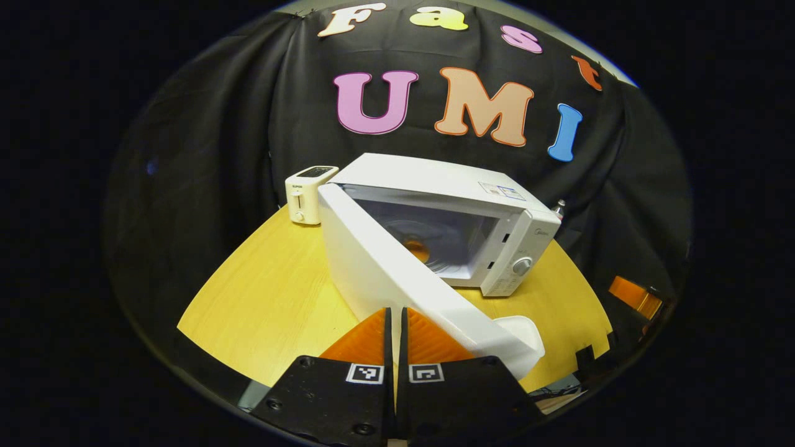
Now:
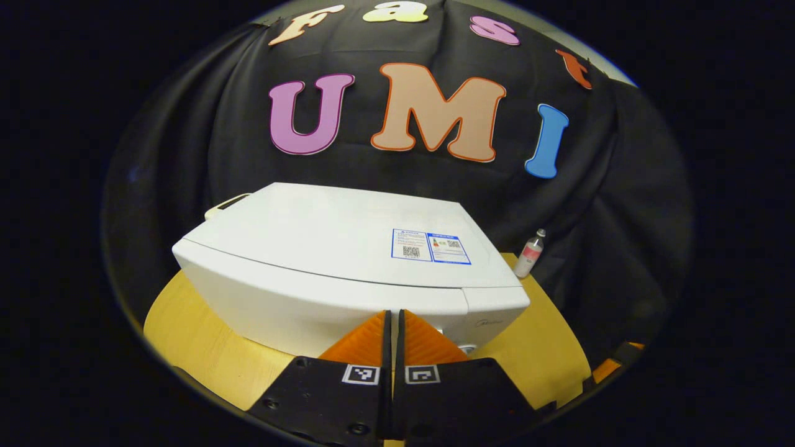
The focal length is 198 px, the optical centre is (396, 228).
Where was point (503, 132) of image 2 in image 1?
[531, 125]
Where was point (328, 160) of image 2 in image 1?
[394, 139]
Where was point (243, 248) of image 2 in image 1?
[402, 185]
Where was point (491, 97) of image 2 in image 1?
[523, 98]
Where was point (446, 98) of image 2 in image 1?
[490, 97]
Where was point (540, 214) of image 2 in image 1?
[559, 190]
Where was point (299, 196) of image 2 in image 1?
[405, 162]
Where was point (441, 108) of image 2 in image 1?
[487, 104]
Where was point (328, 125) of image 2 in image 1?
[397, 112]
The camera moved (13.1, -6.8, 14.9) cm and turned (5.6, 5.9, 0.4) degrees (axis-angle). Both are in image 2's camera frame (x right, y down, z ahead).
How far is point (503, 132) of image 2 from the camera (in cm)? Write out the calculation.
Match in image 1: (531, 125)
Lens distortion: too large to triangulate
Estimated depth: about 45.1 cm
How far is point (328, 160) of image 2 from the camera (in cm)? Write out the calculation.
Match in image 1: (394, 139)
Lens distortion: too large to triangulate
Estimated depth: about 53.9 cm
